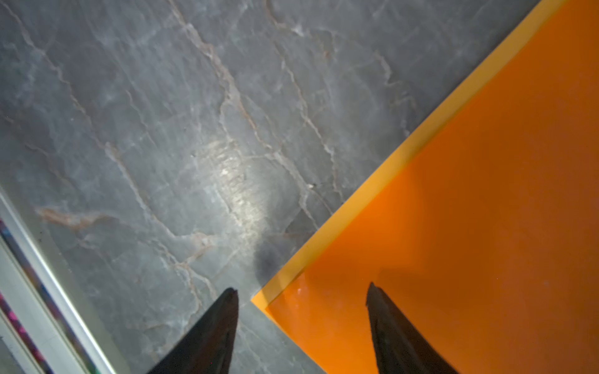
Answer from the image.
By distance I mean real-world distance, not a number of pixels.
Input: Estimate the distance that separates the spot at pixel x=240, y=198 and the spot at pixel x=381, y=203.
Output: 7.2 centimeters
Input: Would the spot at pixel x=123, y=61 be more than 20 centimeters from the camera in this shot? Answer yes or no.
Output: No
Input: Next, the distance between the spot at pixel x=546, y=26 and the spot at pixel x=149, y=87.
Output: 18.2 centimeters
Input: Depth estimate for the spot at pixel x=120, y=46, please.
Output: 10.3 centimeters
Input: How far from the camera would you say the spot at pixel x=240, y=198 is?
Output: 11.0 centimeters
